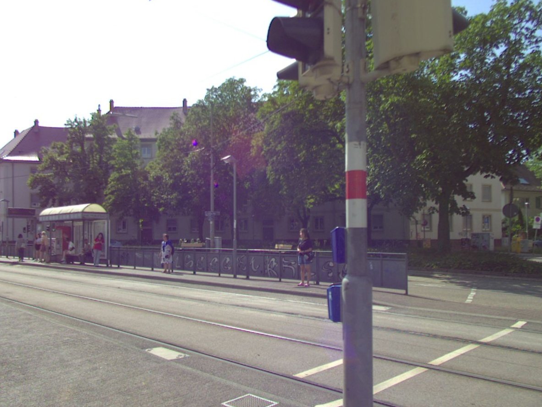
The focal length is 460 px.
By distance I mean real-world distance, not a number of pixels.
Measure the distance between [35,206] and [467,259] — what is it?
160ft

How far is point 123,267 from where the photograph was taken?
20.6 metres

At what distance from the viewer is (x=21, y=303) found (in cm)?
1023

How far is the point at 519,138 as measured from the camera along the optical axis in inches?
727

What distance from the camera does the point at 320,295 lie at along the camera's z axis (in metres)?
10.8

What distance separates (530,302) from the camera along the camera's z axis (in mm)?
11309

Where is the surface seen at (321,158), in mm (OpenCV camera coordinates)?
(2902, -2526, 27273)

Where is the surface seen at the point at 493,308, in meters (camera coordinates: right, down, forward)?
(4.52, 2.09, 9.65)

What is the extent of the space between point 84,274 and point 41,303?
8.67 metres

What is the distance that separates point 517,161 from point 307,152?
11894 mm

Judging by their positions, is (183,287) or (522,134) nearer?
(183,287)

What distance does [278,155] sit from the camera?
26.7m

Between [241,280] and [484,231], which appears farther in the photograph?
[484,231]

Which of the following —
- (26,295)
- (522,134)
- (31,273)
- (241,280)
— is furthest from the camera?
(31,273)

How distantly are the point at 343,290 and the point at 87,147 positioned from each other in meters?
49.6

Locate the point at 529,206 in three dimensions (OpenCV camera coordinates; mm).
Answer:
(31306, 434, 58361)

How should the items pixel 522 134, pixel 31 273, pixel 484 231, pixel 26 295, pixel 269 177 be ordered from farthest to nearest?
pixel 484 231 > pixel 269 177 > pixel 31 273 > pixel 522 134 > pixel 26 295

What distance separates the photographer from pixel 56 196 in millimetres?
46640

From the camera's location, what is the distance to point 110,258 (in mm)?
21313

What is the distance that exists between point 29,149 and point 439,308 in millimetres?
56690

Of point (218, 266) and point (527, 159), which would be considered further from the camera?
point (527, 159)

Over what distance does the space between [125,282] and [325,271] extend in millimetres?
7244

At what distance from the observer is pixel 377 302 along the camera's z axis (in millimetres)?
9864
